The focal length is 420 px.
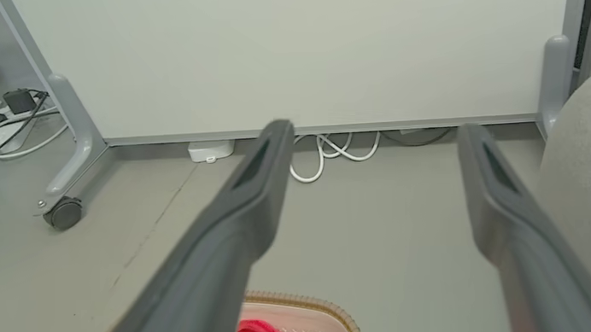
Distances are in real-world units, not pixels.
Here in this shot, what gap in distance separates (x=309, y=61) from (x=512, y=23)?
1.193 ft

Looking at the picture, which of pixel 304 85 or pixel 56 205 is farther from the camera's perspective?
pixel 56 205

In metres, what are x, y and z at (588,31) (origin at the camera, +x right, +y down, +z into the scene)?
(0.494, -0.226, 0.612)

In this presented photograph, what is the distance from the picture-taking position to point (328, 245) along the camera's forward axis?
74.0 cm

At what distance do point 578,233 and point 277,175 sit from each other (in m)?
0.363

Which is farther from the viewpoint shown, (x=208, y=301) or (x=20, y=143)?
(x=20, y=143)

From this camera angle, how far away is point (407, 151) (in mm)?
865

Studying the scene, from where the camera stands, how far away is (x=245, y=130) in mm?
907

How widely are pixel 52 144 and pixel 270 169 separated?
1283 millimetres

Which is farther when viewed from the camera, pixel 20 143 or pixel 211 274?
pixel 20 143

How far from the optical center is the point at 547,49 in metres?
0.641

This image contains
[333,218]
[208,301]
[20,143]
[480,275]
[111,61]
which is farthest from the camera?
[20,143]

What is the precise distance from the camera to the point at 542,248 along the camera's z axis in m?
0.064

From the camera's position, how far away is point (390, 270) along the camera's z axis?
2.202 ft

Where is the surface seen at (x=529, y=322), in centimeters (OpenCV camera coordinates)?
(3.5, 2.4, 6.1)

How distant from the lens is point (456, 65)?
703 millimetres

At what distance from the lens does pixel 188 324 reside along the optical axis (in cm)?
6.8

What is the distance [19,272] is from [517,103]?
38.21 inches

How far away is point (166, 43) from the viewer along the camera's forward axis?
2.652ft

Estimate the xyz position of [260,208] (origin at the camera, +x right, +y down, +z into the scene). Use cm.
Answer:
(-0.7, 0.8, 8.7)

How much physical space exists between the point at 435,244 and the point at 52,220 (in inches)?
28.55

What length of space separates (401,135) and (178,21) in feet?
1.627

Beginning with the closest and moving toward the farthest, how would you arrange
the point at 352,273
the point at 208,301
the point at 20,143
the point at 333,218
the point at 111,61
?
the point at 208,301 < the point at 352,273 < the point at 333,218 < the point at 111,61 < the point at 20,143
